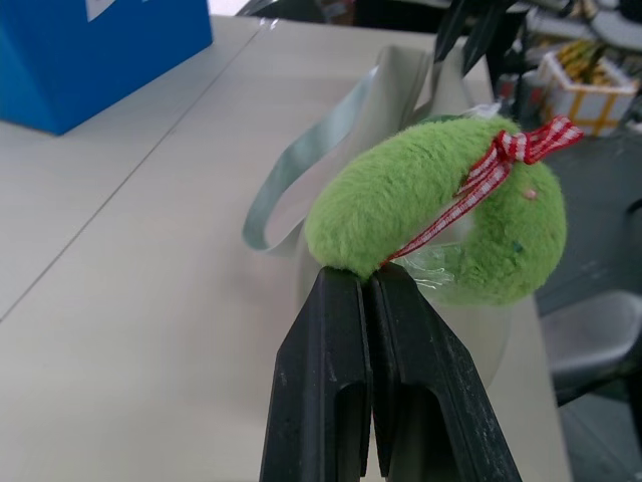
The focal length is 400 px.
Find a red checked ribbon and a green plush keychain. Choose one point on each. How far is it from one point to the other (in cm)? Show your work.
Red checked ribbon: at (527, 148), depth ~ 8.0 cm
Green plush keychain: at (368, 220), depth ~ 8.0 cm
Offset across the image ~ 3.5 cm
Depth offset = 8.0 - 8.0 = 0.0 cm
Distance = sqrt(offset across the image**2 + depth offset**2) = sqrt(3.5**2 + 0.0**2) = 3.5 cm
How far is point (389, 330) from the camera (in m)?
0.07
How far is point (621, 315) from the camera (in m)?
0.43
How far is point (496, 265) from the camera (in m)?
0.09
